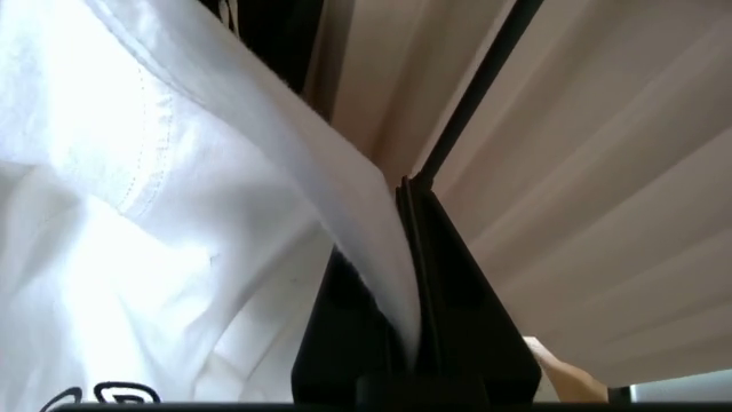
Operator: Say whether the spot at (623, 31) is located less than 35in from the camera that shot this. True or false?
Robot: true
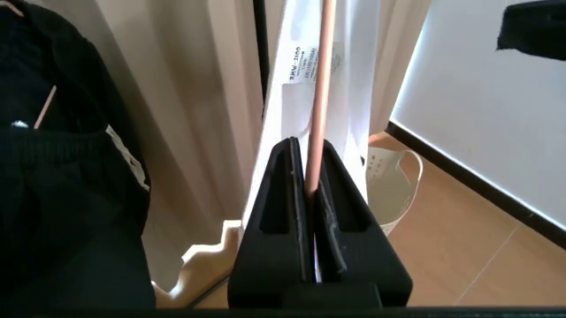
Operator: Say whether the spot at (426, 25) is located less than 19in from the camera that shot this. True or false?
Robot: false
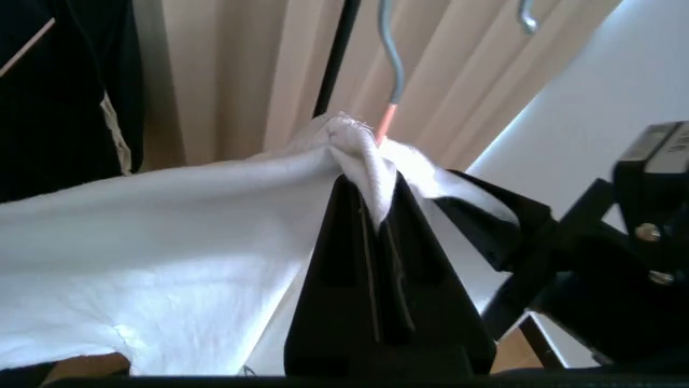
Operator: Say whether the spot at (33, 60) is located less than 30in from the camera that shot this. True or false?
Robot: true
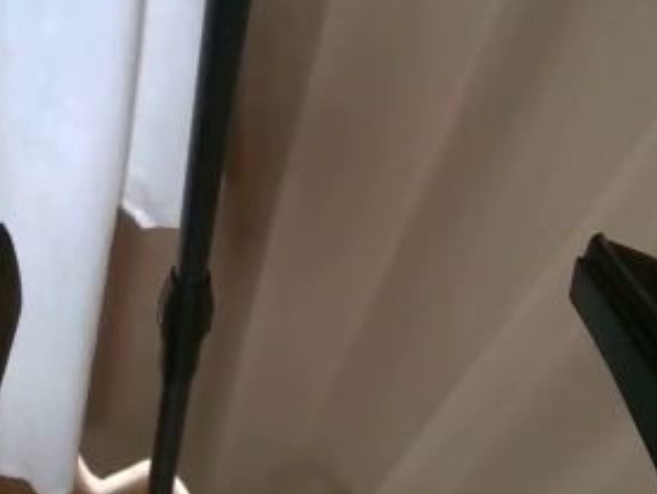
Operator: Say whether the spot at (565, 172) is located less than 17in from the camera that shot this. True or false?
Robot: false
